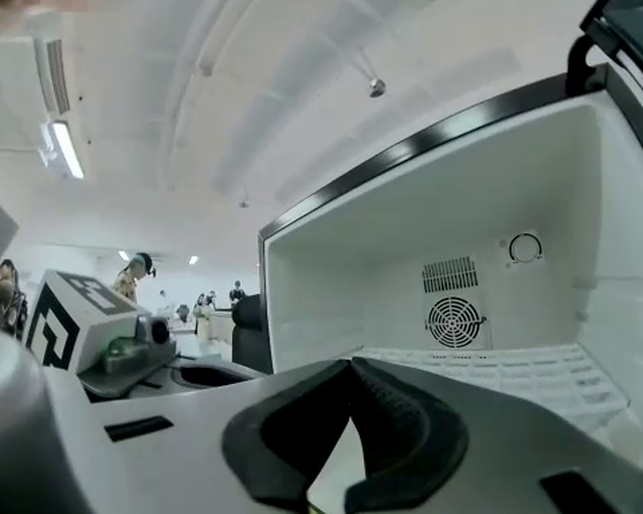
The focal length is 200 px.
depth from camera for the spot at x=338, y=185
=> 18.6 cm
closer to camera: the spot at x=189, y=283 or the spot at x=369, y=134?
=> The spot at x=369, y=134
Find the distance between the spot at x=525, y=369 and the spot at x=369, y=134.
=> 329.1 cm
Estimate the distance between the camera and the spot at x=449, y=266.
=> 28.4 cm
